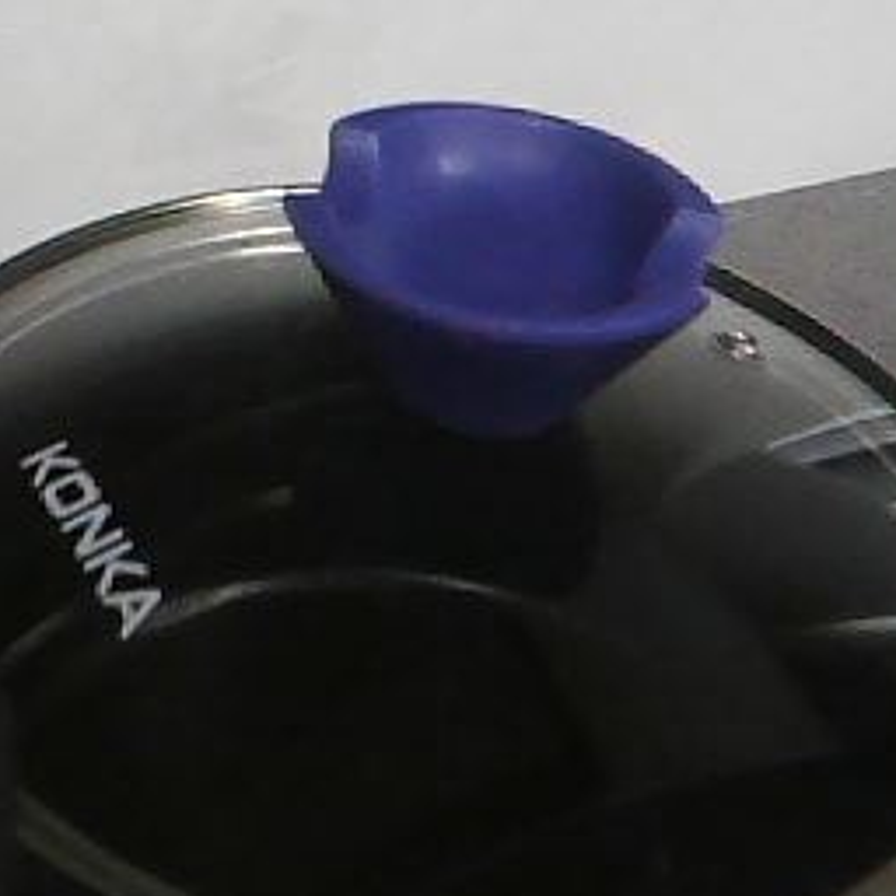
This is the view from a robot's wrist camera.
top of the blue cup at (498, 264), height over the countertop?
19.8cm
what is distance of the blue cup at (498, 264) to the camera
24.2cm
